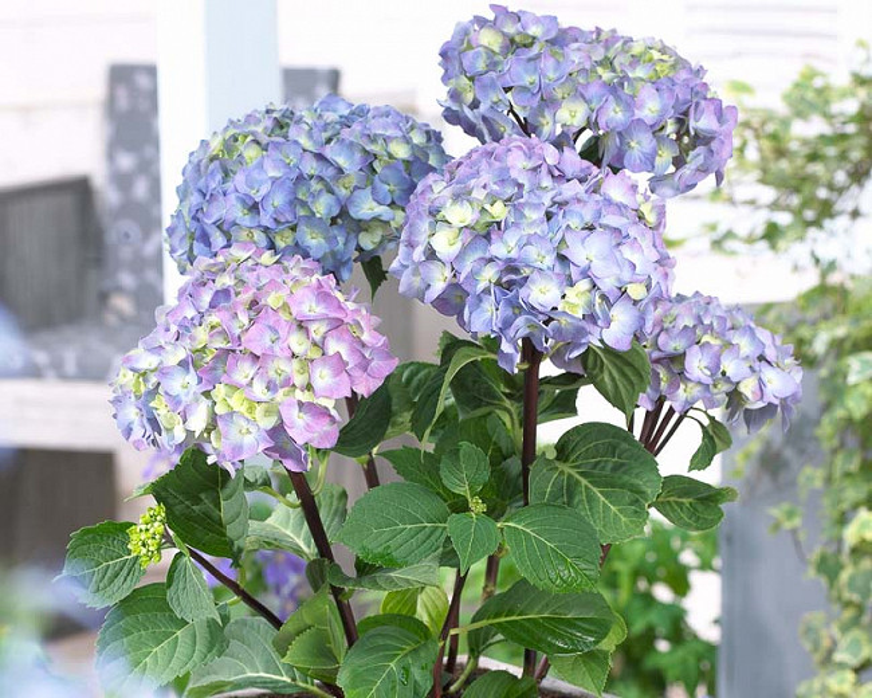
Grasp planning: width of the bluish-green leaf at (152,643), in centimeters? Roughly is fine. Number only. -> 7
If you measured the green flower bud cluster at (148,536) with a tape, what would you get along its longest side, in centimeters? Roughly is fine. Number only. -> 4
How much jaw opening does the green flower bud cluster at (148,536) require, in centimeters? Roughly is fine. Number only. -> 2
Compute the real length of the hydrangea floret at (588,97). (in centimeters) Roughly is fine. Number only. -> 18
